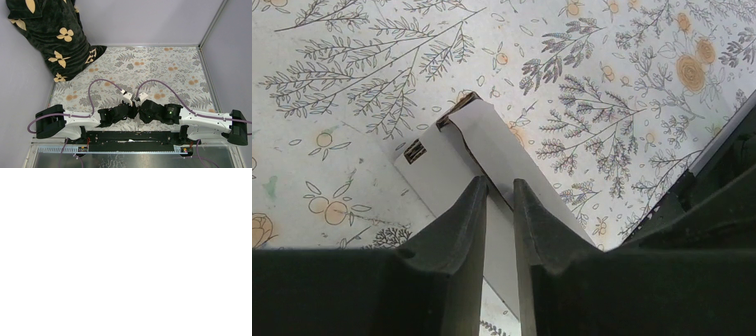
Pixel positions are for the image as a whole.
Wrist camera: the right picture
the paper box located at (473, 142) lateral side: Left.
the paper box located at (473, 142) observed depth: 14.6 centimeters.
